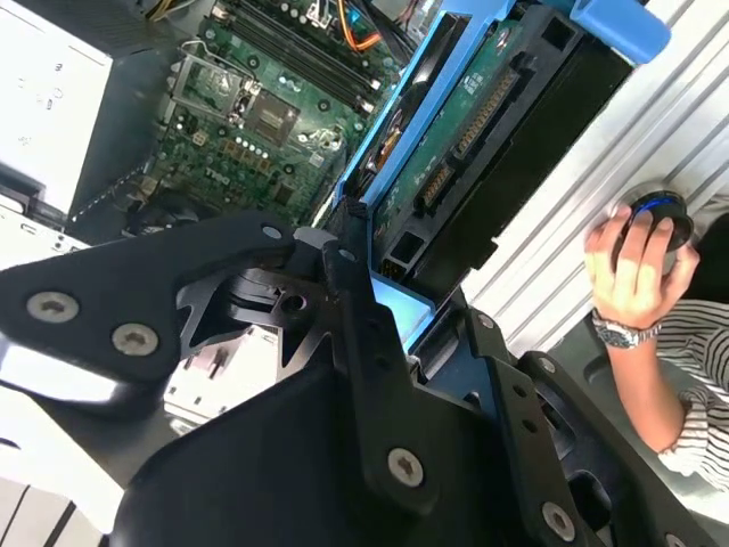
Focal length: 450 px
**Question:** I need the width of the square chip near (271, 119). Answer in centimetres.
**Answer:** around 4.3 centimetres

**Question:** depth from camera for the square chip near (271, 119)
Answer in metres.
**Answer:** around 0.439 metres

